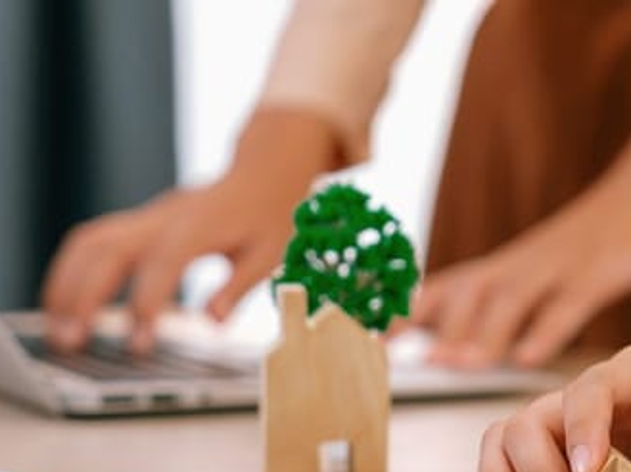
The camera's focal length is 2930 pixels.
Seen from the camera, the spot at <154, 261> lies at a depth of 5 feet.
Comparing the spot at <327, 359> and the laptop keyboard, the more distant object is the laptop keyboard.
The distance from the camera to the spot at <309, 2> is 6 feet.
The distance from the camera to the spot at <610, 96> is 6 feet.
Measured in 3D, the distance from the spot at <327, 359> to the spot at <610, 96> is 3 feet.
